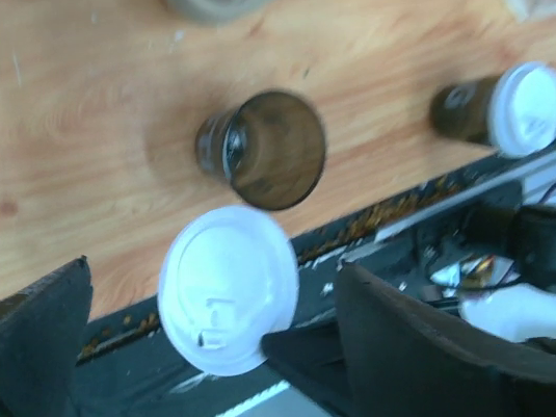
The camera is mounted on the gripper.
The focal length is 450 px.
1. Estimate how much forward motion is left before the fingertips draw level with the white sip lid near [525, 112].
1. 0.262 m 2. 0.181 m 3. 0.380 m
1
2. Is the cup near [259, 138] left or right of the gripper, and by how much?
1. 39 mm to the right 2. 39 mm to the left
1
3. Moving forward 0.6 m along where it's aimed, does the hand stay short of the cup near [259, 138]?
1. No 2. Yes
1
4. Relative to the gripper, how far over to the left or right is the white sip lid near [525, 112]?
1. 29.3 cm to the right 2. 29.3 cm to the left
1
